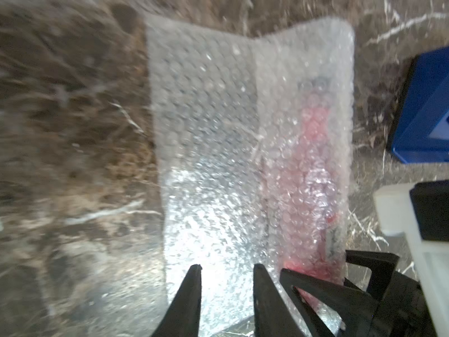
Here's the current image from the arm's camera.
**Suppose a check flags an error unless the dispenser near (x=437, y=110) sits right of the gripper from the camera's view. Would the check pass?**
yes

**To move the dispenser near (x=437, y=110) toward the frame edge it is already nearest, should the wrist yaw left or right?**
left

